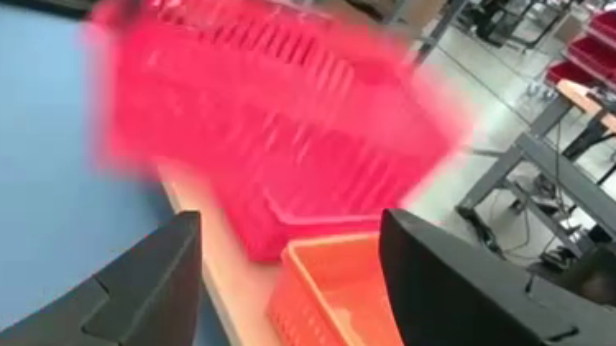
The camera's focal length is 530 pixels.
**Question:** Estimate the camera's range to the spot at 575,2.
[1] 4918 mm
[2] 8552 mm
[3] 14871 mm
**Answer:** [1]

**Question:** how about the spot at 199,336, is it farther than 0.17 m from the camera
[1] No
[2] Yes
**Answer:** [2]

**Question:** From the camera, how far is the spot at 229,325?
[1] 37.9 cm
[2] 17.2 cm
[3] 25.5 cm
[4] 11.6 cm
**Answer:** [1]

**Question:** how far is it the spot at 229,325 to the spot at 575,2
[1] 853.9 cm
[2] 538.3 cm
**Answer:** [2]

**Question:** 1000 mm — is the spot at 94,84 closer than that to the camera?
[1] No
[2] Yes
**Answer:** [2]

